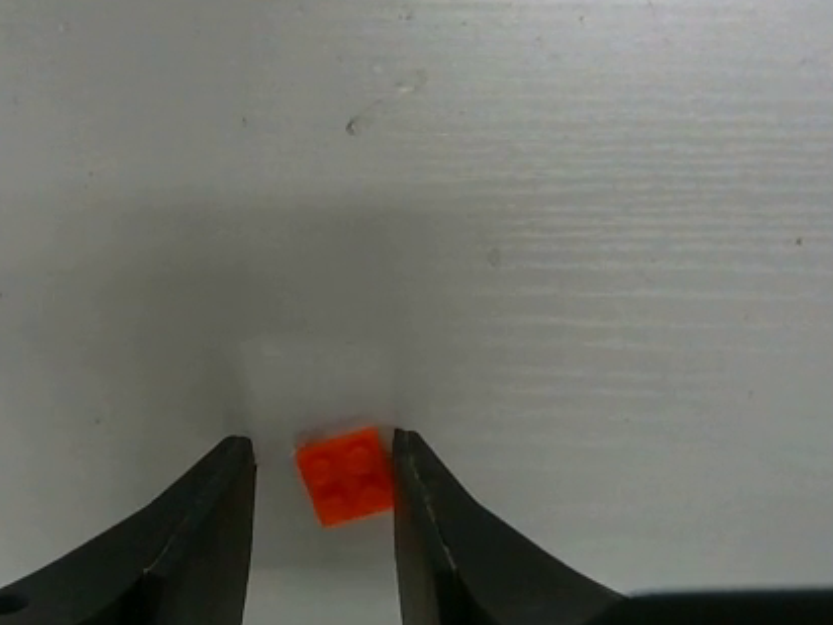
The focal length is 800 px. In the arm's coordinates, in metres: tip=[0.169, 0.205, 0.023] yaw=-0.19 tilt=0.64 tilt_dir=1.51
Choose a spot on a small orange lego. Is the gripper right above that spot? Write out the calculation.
Small orange lego: at (342, 468)
Spot straight below the gripper: (322, 447)
Gap right in the image ≈ 0.004 m
Gap up in the image ≈ -0.004 m
Image right, in the arm's axes = (cos(yaw), sin(yaw)) = (cos(-0.19), sin(-0.19)) = (0.982, -0.189)
Image up, in the arm's axes = (-sin(yaw), cos(yaw)) = (0.189, 0.982)
Move = gap right × image right + gap up × image up = 0.004 × (0.982, -0.189) + (-0.004) × (0.189, 0.982) = (0.003, -0.005) m
New position = tip + move = (0.169, 0.205) + (0.003, -0.005) = (0.172, 0.200) m
Distance to move = √(0.003² + (-0.005)²) = 0.006 m
Lined up (within 0.02 m)? 0.006 < 0.02, so yes
